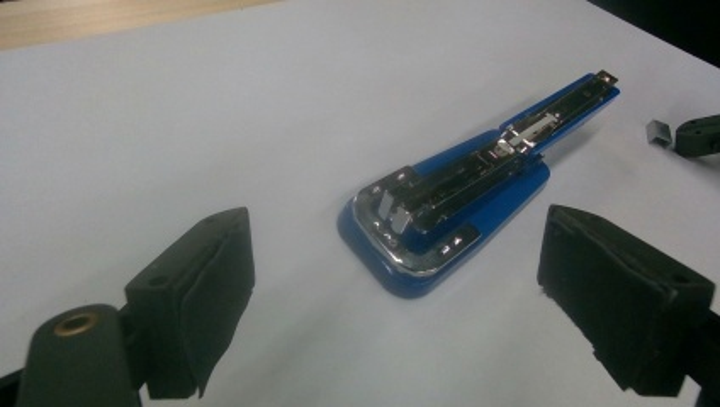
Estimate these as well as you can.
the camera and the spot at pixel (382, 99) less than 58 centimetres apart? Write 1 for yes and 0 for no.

1

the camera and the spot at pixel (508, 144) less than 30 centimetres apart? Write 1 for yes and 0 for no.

1

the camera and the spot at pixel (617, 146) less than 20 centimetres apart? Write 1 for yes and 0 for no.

0

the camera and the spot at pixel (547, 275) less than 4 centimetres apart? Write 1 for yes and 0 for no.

0

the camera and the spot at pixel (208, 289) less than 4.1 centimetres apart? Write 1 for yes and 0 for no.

0

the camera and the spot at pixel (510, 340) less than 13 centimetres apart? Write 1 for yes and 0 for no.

0

